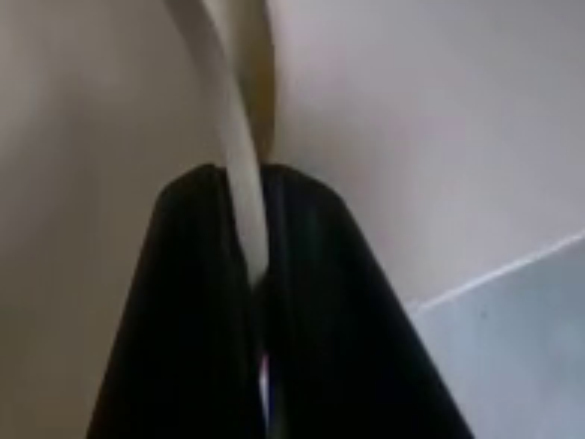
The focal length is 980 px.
How much distance separates the camera from the point at (317,52)? (Unit: inches) Reply in plain English.
=> 7.5 inches from the camera.
Compute the depth of the point at (320,16) in camera coordinates. (Unit: inches) Reply in plain English.
=> It's roughly 7.5 inches from the lens.
What's the distance between the point at (320,16) and the point at (392,16)? (Unit: inches) Reply in plain English.
=> Looks like 0.5 inches.
How much is the distance from the point at (437,183) to the point at (317,52)? (Unit: inches) Reply in plain English.
=> 1.3 inches
how far the point at (291,76) from the point at (347,88)
(Unit: inches) Reply in plain English.
=> About 0.5 inches apart.
Can you tell how far the point at (392,16) is from the camera? (Unit: inches) Reply in plain English.
=> Depth: 7.3 inches.
Work out how far the point at (437,183) is from the camera's viewpoint. (Unit: inches) Reply in plain English.
=> About 7.2 inches from the camera.
